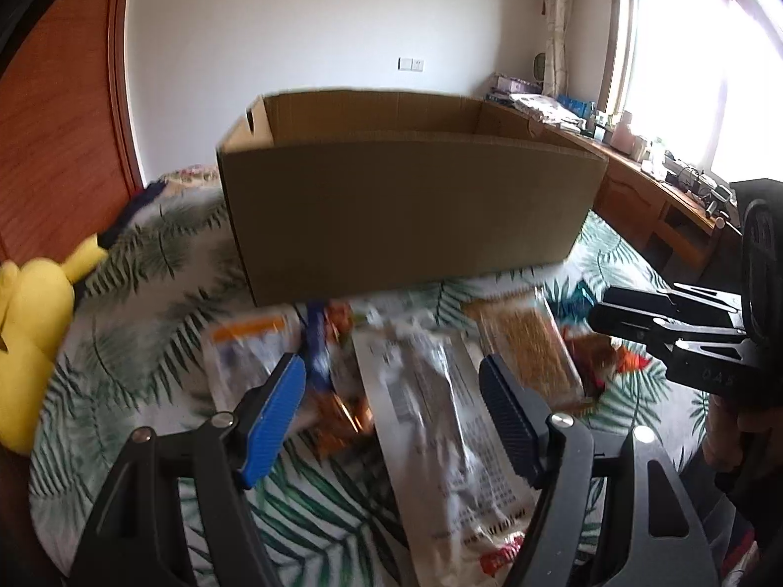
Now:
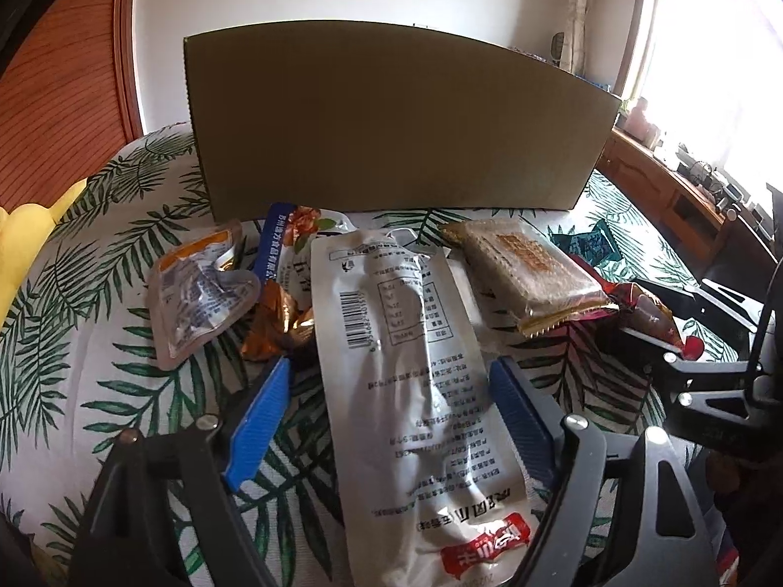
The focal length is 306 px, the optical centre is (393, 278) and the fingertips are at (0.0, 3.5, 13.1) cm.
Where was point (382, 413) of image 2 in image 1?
[429, 469]
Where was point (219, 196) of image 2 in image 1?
[260, 289]
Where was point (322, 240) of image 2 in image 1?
[362, 335]
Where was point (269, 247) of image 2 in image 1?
[318, 344]
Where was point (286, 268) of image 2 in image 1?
[337, 364]
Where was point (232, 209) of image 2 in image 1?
[271, 298]
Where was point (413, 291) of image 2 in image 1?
[442, 376]
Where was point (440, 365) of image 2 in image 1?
[467, 427]
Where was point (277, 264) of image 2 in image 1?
[328, 361]
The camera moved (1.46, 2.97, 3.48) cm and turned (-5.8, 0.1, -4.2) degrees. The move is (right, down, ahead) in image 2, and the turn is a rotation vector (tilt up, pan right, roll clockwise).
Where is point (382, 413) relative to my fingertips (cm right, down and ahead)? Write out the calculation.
In image 1: (429, 469)
Lens distortion: too large to triangulate
Estimated depth ≈ 9.7 cm
Right of the camera ≈ -0.4 cm
Down from the camera ≈ 4.6 cm
From the fingertips = (right, down, depth) - fingertips = (-0.4, 4.6, 9.7) - (0.0, 3.5, 13.1) = (-0.4, 1.1, -3.4) cm
If I closed now, would that point be between the fingertips? maybe
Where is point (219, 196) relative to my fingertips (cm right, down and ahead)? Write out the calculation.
In image 1: (260, 289)
Lens distortion: too large to triangulate
Estimated depth ≈ 15.8 cm
Right of the camera ≈ -10.5 cm
Down from the camera ≈ -5.0 cm
From the fingertips = (right, down, depth) - fingertips = (-10.5, -5.0, 15.8) - (0.0, 3.5, 13.1) = (-10.5, -8.5, 2.7) cm
If I closed now, would that point be between the fingertips? no
